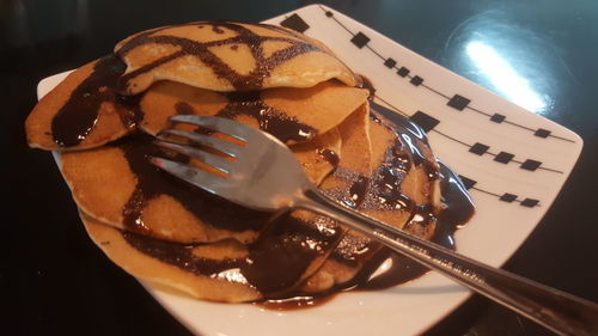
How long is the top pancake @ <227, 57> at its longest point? 115 millimetres
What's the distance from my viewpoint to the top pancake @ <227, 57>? 386 millimetres
